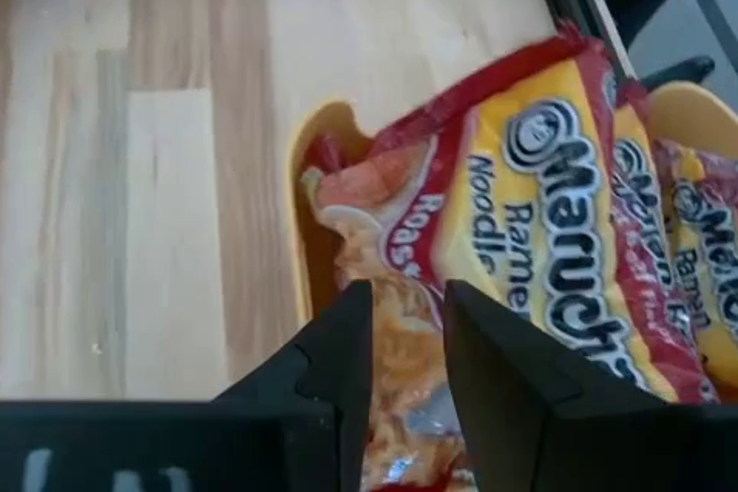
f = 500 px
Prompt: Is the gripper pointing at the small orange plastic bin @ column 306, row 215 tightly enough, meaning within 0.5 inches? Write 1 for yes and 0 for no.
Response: 0

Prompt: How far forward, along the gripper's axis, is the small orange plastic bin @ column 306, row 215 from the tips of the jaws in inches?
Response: around 2.8 inches

